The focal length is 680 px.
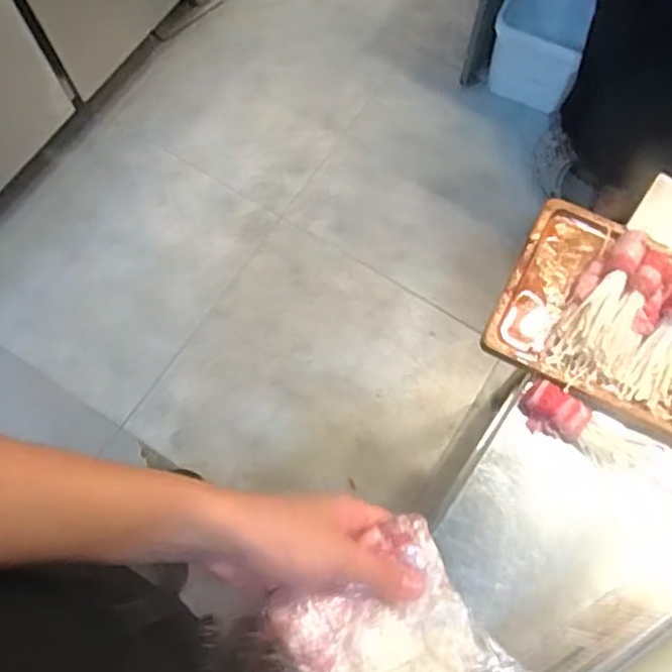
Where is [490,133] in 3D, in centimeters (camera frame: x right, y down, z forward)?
(37.6, -49.2, 165.3)

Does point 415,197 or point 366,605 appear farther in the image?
point 415,197

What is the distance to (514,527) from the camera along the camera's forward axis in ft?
1.979

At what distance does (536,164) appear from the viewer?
5.231ft

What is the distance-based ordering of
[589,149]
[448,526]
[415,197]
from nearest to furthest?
[448,526] → [589,149] → [415,197]

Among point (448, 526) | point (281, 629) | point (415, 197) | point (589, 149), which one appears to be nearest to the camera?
point (281, 629)

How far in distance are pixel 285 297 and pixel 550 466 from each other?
1.010 metres

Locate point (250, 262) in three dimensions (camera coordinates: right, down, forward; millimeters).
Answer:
(-198, -170, 1583)

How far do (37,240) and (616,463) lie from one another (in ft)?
4.494

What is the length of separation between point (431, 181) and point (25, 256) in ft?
3.147

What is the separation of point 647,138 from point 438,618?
3.936 ft

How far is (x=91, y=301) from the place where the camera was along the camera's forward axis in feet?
5.055

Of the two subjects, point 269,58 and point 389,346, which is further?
point 269,58

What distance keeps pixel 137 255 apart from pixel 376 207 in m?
0.569

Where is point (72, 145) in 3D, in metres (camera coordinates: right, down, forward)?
(-0.612, -0.441, 1.578)

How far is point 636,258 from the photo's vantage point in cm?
63.4

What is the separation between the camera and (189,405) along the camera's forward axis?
1470 mm

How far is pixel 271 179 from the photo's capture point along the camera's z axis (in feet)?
5.368

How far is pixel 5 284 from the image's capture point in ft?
5.058

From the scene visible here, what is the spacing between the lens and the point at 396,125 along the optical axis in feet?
5.501

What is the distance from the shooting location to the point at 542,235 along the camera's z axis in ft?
2.236

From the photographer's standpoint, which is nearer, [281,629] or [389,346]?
[281,629]

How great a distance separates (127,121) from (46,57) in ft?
0.695
